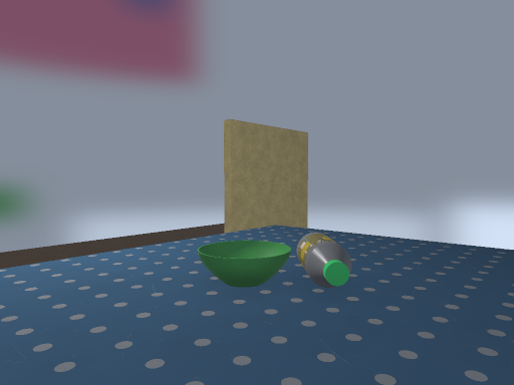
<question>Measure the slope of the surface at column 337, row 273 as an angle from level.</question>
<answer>90°</answer>
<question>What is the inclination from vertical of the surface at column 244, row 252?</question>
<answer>34°</answer>
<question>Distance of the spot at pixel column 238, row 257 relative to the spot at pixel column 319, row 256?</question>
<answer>6 in</answer>
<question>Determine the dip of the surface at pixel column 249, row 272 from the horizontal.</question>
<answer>54°</answer>
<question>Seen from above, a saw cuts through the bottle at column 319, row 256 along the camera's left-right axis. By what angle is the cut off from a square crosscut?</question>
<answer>2°</answer>
